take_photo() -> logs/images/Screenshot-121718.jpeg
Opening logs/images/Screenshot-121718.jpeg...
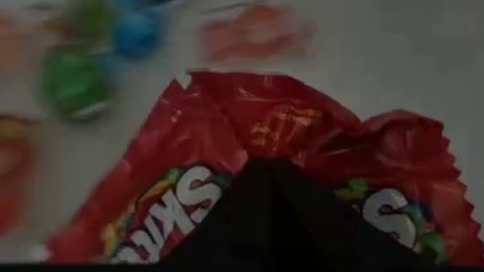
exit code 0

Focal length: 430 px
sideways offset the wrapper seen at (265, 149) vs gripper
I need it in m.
0.003 metres to the left.
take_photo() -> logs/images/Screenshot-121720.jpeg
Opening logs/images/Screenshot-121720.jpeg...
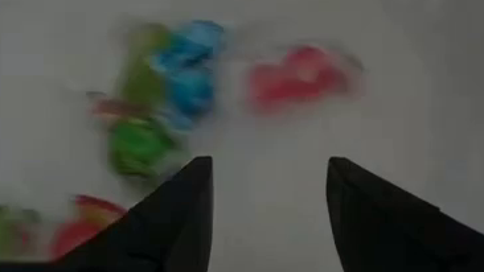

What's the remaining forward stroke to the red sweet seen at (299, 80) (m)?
0.098 metres.
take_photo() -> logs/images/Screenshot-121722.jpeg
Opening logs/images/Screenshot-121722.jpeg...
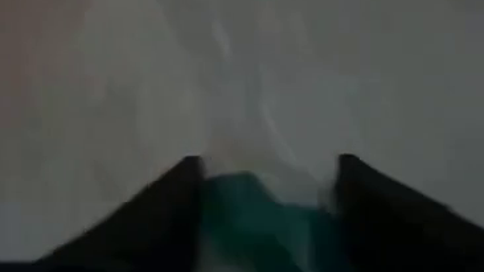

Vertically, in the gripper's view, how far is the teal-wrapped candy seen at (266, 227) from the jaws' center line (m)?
0.006 metres down.
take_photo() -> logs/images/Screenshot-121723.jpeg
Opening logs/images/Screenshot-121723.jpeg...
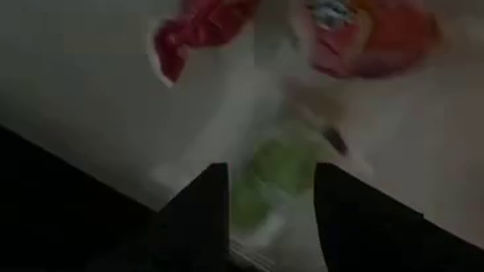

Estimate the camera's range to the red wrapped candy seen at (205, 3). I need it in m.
0.127 metres.
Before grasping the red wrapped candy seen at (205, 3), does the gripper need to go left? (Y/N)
Y.
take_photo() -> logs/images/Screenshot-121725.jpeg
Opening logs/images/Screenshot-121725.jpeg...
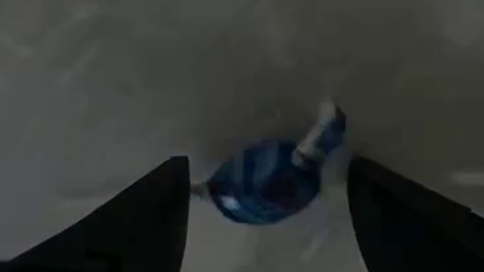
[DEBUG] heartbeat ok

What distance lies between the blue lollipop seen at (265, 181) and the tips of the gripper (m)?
0.004 metres.
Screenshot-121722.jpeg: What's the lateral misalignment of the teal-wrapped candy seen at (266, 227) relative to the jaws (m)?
0.003 metres to the left.
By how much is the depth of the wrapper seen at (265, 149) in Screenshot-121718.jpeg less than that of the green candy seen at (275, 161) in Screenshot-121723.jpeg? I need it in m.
0.049 metres.
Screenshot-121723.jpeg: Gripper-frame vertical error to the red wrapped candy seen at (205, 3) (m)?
0.041 metres up.
